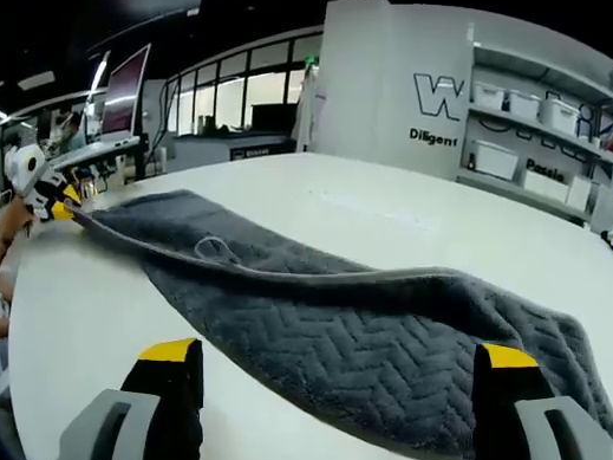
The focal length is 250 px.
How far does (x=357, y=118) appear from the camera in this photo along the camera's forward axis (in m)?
2.523

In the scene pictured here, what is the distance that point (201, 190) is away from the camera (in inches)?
20.66

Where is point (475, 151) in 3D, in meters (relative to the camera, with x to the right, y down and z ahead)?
(1.434, -0.685, 1.719)

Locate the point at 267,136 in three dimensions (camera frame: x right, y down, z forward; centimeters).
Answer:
(-42.7, -98.5, 250.6)

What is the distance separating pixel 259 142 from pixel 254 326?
2529 millimetres

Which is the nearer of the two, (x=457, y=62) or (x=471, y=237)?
(x=471, y=237)

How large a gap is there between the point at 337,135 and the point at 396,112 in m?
0.714

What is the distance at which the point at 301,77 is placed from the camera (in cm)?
339.1

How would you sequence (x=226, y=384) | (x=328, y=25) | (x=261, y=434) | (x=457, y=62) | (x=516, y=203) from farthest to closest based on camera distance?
1. (x=328, y=25)
2. (x=457, y=62)
3. (x=516, y=203)
4. (x=226, y=384)
5. (x=261, y=434)

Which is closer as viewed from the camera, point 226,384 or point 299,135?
point 226,384

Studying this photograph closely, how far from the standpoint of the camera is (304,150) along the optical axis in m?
2.685

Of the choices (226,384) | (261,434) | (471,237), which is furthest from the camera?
(471,237)

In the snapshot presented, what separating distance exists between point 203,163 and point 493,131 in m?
2.976

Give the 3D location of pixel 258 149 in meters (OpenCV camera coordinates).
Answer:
(-0.512, -0.828, 2.472)

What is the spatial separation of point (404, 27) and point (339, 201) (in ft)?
8.929

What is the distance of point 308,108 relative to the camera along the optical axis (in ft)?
8.103

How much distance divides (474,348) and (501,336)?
2.5 cm

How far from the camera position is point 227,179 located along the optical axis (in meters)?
0.625

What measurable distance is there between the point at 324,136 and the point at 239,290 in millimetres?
2788

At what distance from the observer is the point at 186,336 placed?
16.6 cm

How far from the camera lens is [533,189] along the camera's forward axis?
1403 millimetres

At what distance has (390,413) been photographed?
0.106 metres
